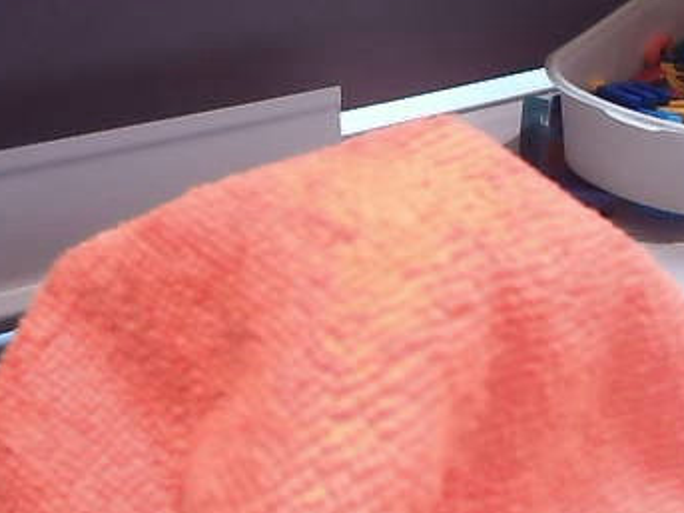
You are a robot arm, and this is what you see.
<question>Point to the cloth. Write "not visible" for anything that's not in the picture.</question>
<answer>365,478</answer>
<question>how far apart the spot at pixel 282,48 and the spot at pixel 563,220</question>
<answer>328 mm.</answer>
